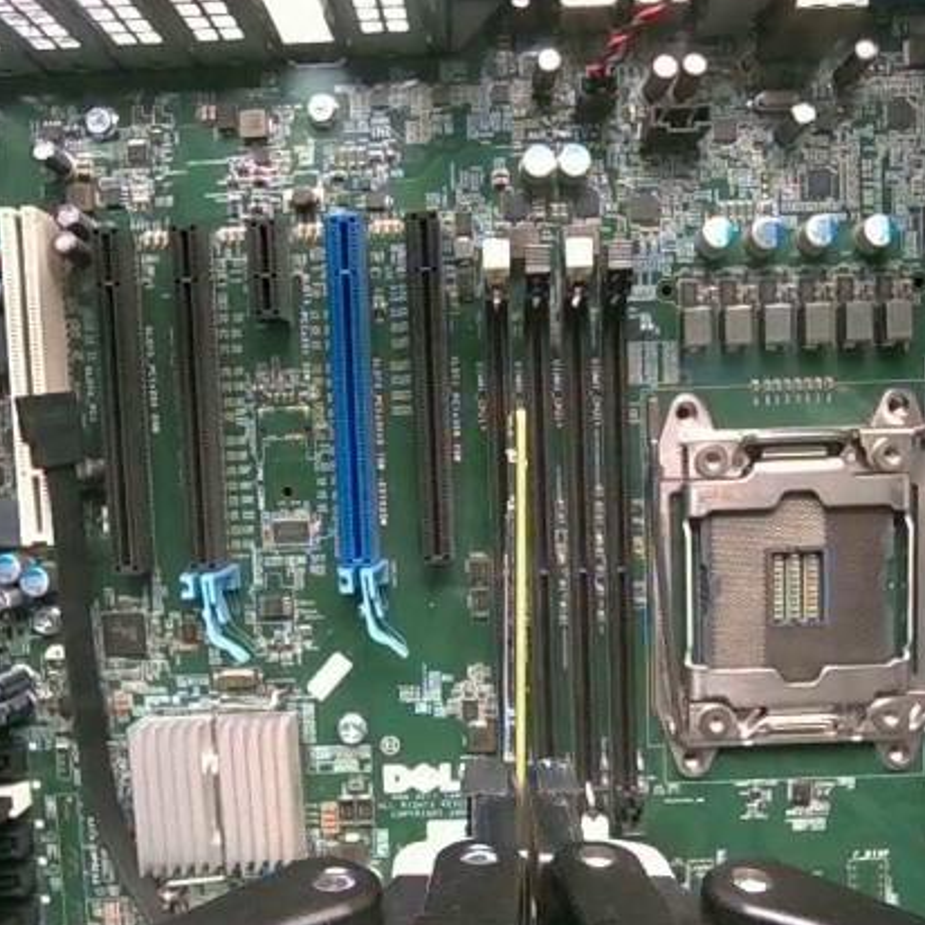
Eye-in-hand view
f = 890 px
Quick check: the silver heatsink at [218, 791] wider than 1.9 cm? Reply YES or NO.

YES

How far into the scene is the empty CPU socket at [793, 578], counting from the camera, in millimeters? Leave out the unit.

235

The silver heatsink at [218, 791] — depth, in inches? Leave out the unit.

9.4

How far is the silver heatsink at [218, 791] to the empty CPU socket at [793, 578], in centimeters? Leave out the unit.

16.5

